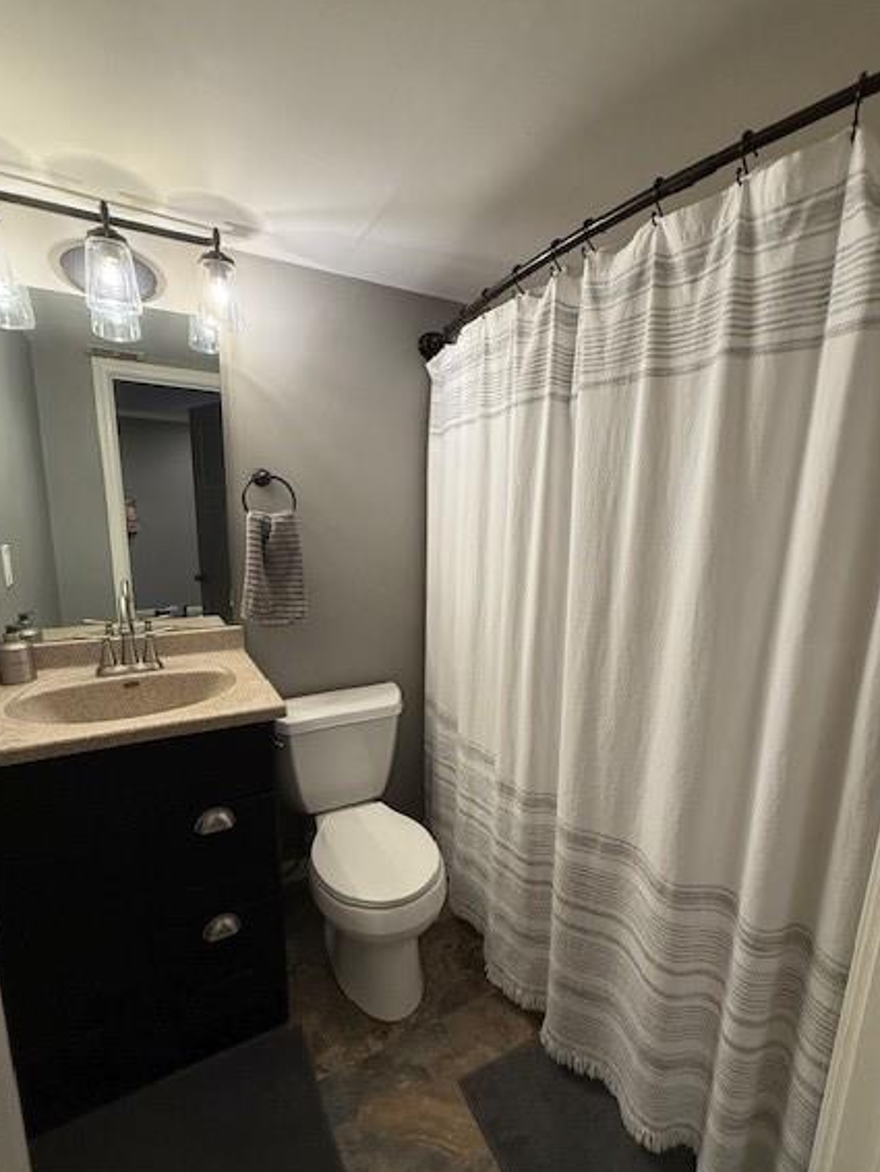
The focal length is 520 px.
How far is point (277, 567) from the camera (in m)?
1.68
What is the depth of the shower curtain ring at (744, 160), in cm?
87.4
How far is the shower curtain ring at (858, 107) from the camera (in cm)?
75.6
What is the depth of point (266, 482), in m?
1.71
